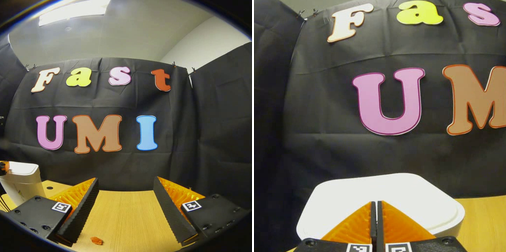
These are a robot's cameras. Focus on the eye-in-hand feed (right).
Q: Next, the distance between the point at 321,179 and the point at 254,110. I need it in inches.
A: Approximately 20.2 inches.
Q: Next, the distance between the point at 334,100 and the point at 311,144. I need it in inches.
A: Approximately 10.8 inches.
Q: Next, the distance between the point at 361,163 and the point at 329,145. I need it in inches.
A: Approximately 7.3 inches.
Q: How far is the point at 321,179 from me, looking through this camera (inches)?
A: About 28.7 inches from the camera.
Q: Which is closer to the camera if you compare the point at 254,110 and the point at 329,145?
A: The point at 254,110 is closest.
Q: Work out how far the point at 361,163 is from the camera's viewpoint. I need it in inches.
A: Maybe 27.0 inches.
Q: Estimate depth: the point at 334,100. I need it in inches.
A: About 27.8 inches.
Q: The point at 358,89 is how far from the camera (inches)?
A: Looks like 26.0 inches.
